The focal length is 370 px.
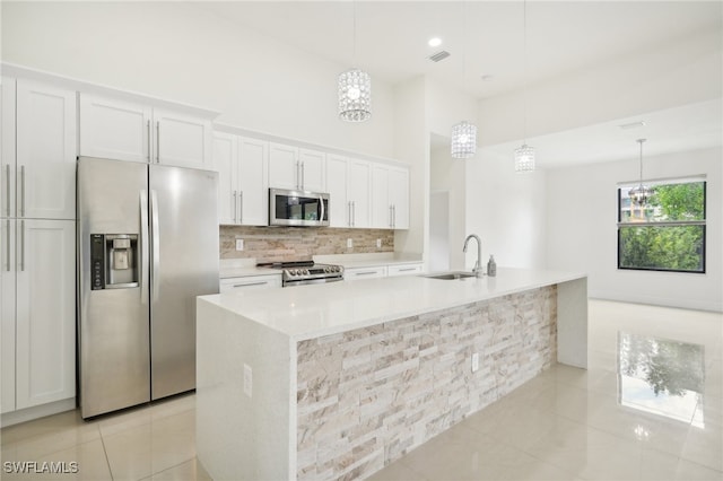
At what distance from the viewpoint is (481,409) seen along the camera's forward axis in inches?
105

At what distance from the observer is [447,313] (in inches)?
96.1

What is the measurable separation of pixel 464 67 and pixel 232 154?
3.29 meters

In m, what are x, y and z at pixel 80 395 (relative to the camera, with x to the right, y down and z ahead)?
(-1.93, 1.07, 2.54)

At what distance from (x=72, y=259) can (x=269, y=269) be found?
162 centimetres

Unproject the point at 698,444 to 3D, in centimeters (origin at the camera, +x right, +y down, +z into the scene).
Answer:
(201, 121, 220)

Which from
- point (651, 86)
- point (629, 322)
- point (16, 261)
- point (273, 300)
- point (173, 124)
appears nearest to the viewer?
point (273, 300)

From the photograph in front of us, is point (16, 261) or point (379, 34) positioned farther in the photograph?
point (379, 34)

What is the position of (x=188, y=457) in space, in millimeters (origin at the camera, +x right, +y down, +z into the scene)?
(-972, 1219, 2072)

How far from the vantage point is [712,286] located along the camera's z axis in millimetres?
6133

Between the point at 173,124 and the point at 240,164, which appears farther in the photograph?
the point at 240,164

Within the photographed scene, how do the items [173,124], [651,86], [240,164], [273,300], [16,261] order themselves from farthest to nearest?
[651,86] > [240,164] > [173,124] > [16,261] > [273,300]

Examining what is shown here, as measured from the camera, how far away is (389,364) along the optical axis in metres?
2.07

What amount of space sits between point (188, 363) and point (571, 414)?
2.86m

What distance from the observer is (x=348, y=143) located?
16.8ft

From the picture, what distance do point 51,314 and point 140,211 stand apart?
89cm

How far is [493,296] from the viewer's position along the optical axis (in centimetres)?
219

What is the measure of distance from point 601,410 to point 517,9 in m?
3.70

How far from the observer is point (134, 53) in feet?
11.1

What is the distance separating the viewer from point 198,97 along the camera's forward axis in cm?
378

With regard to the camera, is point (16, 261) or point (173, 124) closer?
point (16, 261)

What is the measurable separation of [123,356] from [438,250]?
4.95 m

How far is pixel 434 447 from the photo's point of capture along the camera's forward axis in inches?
85.7
